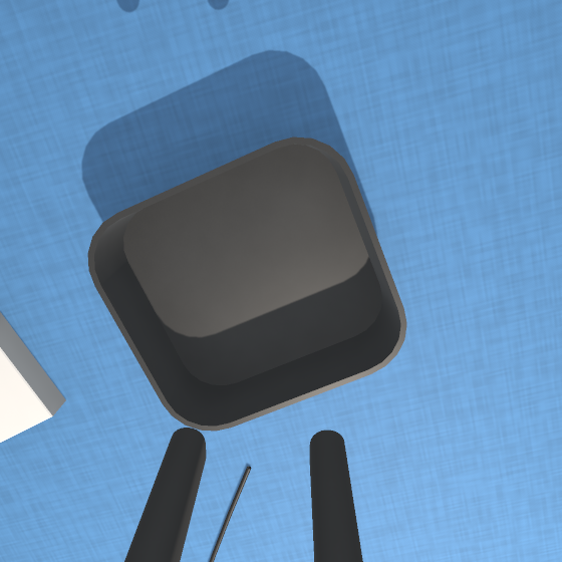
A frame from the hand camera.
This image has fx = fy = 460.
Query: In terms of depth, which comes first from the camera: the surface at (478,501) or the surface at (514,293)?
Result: The surface at (514,293).
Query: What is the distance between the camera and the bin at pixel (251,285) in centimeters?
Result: About 31.2cm.
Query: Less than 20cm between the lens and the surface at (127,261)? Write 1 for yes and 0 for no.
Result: 0
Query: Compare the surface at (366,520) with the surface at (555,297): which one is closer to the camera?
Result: The surface at (555,297).
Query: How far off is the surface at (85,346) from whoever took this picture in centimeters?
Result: About 32.7cm.
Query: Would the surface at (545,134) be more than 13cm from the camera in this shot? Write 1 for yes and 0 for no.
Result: 1
